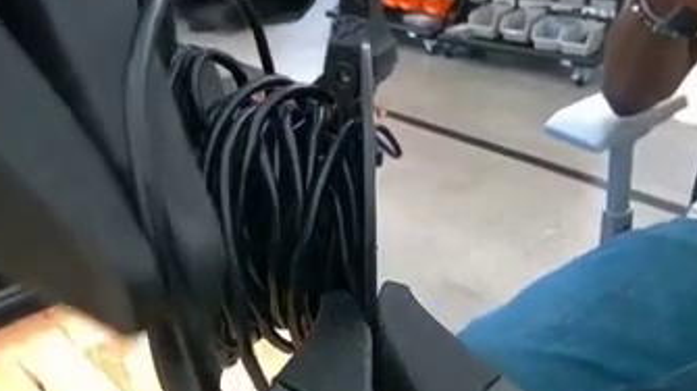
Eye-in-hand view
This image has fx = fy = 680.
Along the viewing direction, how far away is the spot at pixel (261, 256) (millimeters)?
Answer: Approximately 122 millimeters
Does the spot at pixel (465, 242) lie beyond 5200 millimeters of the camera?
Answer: No
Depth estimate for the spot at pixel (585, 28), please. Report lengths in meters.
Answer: Approximately 3.445 meters
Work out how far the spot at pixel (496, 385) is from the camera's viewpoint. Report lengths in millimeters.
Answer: Approximately 72 millimeters
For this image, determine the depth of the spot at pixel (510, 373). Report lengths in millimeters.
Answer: Approximately 723 millimeters
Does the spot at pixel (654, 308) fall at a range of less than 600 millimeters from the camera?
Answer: No
